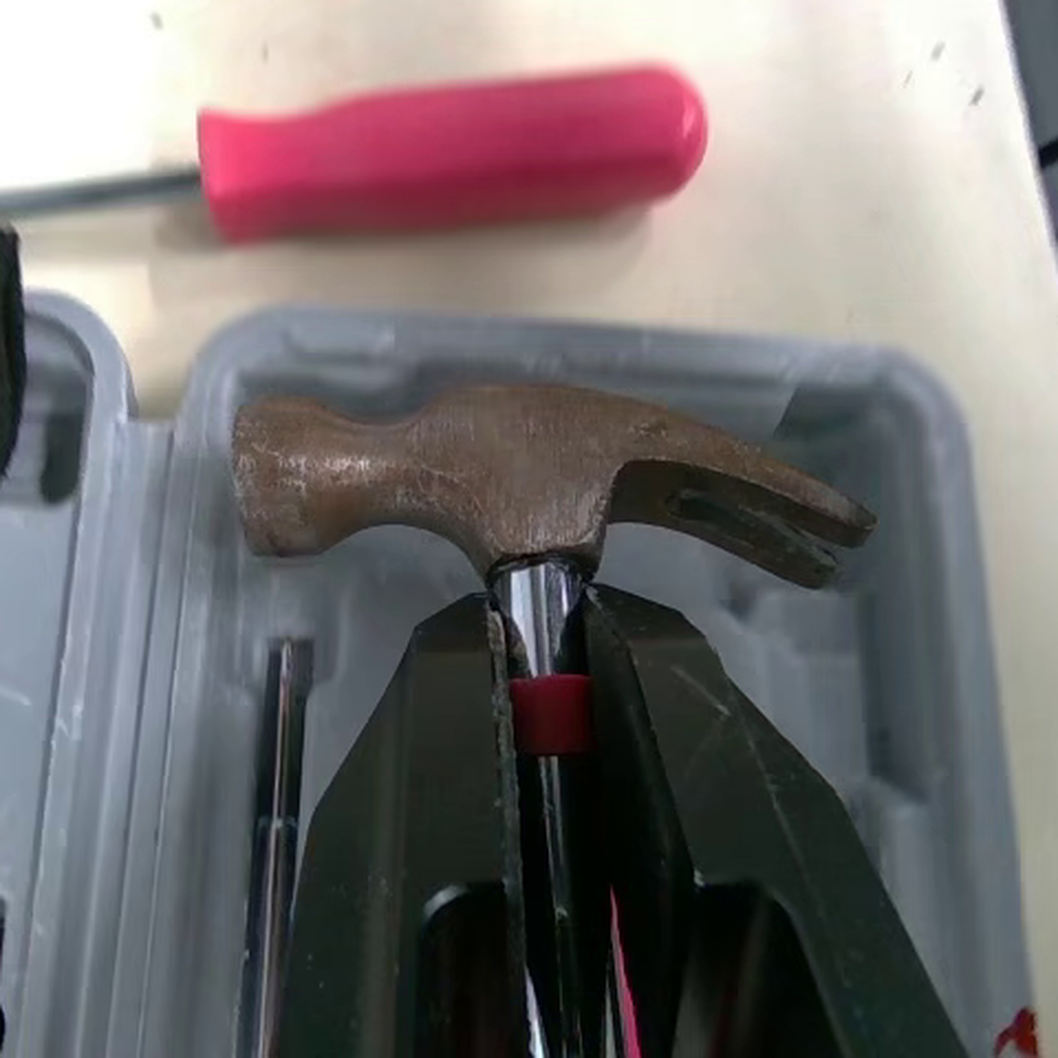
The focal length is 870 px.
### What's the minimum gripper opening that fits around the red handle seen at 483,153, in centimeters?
2.3 cm

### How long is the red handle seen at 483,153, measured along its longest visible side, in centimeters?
8.7 cm

